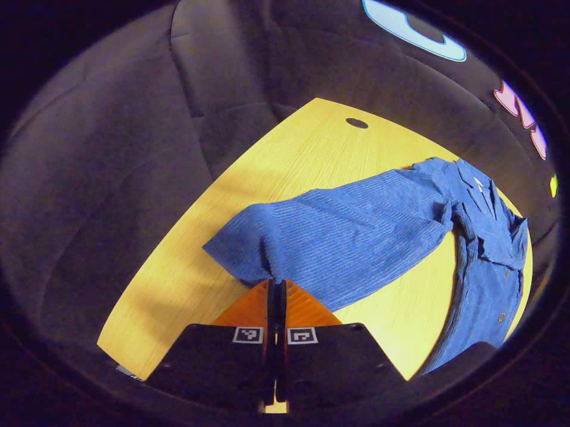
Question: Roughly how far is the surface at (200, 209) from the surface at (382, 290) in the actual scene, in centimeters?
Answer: About 21.9 cm apart.

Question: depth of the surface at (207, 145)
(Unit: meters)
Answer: The depth is 0.444 m.

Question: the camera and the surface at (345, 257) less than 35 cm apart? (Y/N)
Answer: Y

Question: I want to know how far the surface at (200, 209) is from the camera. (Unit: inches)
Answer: Its depth is about 7.9 in.

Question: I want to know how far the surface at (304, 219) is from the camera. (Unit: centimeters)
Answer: Roughly 19.0 cm from the viewpoint.

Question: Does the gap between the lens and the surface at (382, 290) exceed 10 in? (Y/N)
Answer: N

